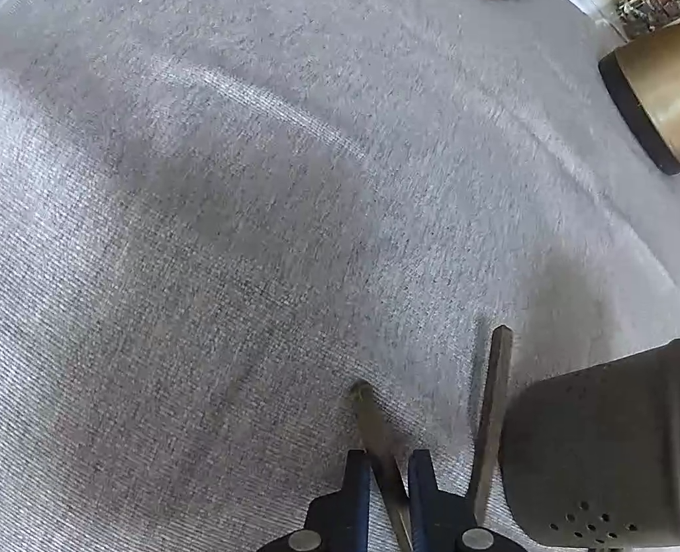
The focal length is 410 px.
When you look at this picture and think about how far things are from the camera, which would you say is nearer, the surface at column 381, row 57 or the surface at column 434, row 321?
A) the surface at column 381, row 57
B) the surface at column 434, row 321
B) the surface at column 434, row 321

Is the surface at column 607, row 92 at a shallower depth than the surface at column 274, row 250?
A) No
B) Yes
A) No

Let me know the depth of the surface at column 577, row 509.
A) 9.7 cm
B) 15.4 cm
A) 9.7 cm

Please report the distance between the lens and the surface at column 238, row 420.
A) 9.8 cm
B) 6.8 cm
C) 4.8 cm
A) 9.8 cm

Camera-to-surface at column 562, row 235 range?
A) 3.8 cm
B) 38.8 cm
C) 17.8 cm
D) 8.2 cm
C) 17.8 cm

